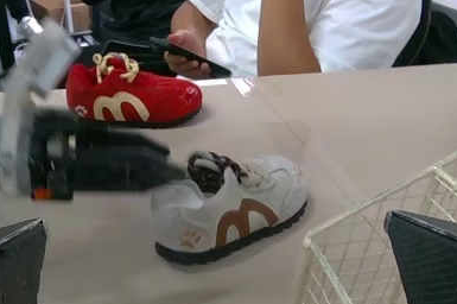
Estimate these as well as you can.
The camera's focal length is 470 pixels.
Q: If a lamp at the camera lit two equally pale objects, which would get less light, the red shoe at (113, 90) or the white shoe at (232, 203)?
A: the red shoe
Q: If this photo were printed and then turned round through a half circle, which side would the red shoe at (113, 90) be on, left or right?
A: right
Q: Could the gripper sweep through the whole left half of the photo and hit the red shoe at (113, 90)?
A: yes
